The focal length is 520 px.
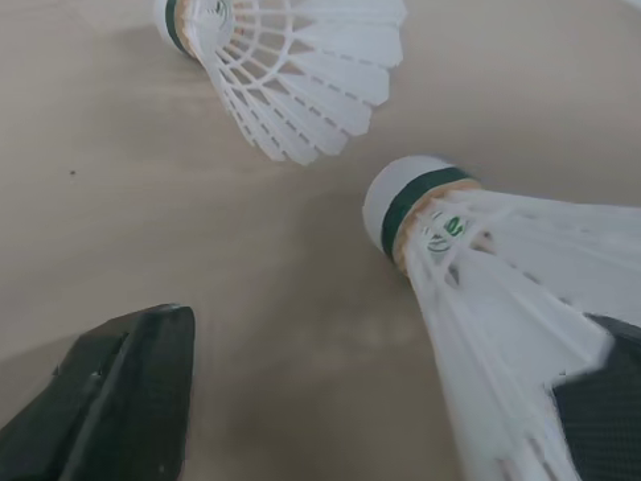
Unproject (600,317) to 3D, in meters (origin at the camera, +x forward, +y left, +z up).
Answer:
(0.081, -0.044, -0.012)

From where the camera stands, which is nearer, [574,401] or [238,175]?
[574,401]

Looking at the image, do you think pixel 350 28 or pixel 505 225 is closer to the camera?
pixel 505 225

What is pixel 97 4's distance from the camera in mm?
232

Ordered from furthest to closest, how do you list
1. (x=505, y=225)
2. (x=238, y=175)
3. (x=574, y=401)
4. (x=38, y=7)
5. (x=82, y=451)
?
(x=38, y=7), (x=238, y=175), (x=505, y=225), (x=574, y=401), (x=82, y=451)

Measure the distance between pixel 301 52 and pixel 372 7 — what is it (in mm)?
26

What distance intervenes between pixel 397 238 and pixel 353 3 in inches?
3.33

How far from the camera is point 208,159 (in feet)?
0.56

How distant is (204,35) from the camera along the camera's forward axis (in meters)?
0.16

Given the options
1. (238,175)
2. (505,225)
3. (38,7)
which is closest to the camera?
(505,225)

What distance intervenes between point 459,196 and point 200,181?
0.08m

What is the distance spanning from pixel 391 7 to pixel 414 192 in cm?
7.4

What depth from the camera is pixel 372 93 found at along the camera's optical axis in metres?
0.17

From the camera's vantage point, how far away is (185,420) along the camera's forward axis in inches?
3.55

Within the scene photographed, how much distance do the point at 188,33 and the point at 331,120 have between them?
5.3 cm

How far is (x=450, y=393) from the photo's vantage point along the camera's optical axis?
106 millimetres

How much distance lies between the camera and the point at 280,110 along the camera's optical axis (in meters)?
0.16

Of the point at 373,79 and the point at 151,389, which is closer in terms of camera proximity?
the point at 151,389

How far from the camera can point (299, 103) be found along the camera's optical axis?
0.542 ft

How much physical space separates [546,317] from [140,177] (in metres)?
0.12

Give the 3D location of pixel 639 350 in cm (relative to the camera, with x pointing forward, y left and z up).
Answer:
(7.1, -4.4, -1.5)

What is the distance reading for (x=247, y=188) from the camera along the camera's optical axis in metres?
0.16

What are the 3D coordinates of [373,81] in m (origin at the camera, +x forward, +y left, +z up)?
(0.173, -0.017, 0.052)
